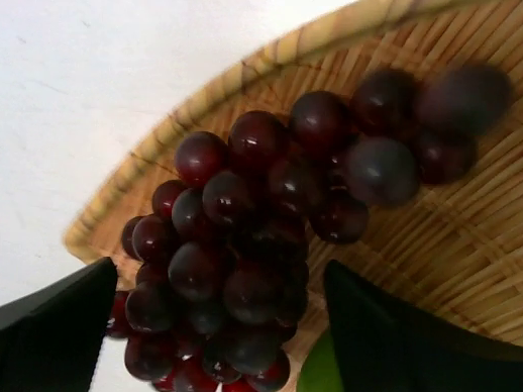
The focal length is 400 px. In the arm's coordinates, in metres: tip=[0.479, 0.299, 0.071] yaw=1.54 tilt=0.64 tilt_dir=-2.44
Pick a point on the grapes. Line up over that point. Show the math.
Grapes: at (236, 247)
Going straight down, the gripper lands at: (220, 266)
Error right in the picture ≈ 0.009 m
Error up in the picture ≈ 0.012 m
Picture right, in the arm's axes = (cos(yaw), sin(yaw)) = (cos(1.54), sin(1.54)) = (0.031, 1.000)
Picture up, in the arm's axes = (-sin(yaw), cos(yaw)) = (-1.000, 0.031)
Move = error right × picture right + error up × picture up = 0.009 × (0.031, 1.000) + 0.012 × (-1.000, 0.031) = (-0.012, 0.009) m
Goal = tip + move = (0.479, 0.299) + (-0.012, 0.009) = (0.467, 0.308) m
Length of the move = √((-0.012)² + 0.009²) = 0.015 m
Lined up already (within 0.02 m)? 0.015 < 0.02, so yes
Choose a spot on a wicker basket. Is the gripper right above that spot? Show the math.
Wicker basket: at (480, 226)
Going straight down, the gripper lands at: (220, 266)
Error right in the picture ≈ 0.083 m
Error up in the picture ≈ 0.020 m
Picture right, in the arm's axes = (cos(yaw), sin(yaw)) = (cos(1.54), sin(1.54)) = (0.031, 1.000)
Picture up, in the arm's axes = (-sin(yaw), cos(yaw)) = (-1.000, 0.031)
Move = error right × picture right + error up × picture up = 0.083 × (0.031, 1.000) + 0.020 × (-1.000, 0.031) = (-0.017, 0.084) m
Goal = tip + move = (0.479, 0.299) + (-0.017, 0.084) = (0.462, 0.383) m
Length of the move = √((-0.017)² + 0.084²) = 0.086 m
Lined up (within 0.02 m)? 0.086 ≥ 0.02, so no
